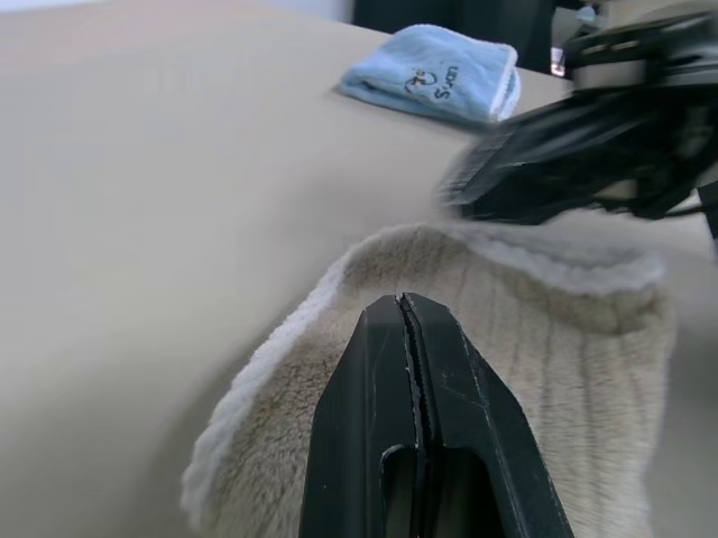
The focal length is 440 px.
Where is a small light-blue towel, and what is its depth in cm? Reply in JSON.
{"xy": [432, 72], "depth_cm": 42.4}
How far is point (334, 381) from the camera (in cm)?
7.1
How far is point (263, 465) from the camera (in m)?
0.09
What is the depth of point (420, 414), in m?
0.06
